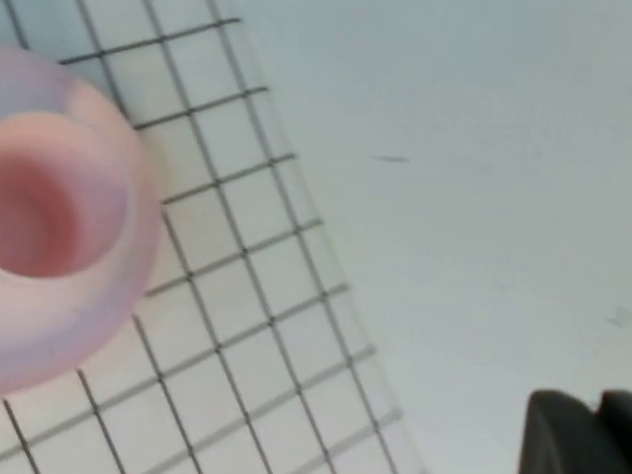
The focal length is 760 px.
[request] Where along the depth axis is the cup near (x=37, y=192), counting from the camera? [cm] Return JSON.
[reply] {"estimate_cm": 43.8}
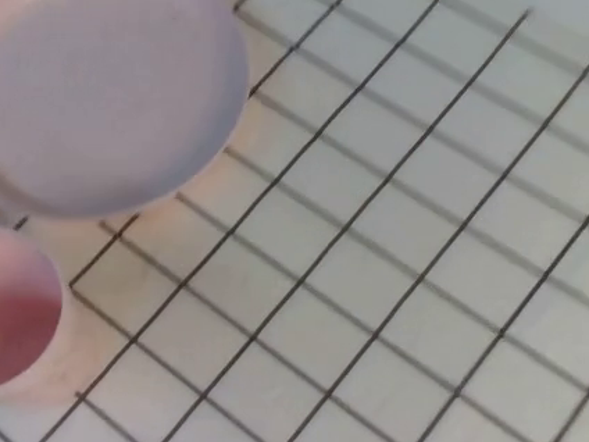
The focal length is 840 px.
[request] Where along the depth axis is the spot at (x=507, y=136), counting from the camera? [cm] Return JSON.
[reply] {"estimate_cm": 50.3}
